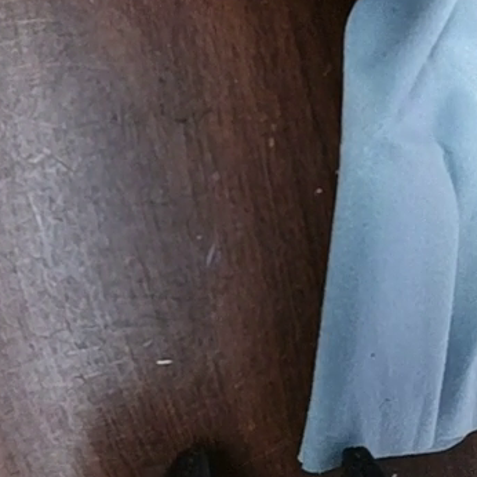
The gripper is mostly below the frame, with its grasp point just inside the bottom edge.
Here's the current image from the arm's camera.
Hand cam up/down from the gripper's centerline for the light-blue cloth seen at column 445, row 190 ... up
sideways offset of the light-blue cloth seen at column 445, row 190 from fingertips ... right: 3.7 cm
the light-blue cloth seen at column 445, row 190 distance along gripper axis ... 2.9 cm
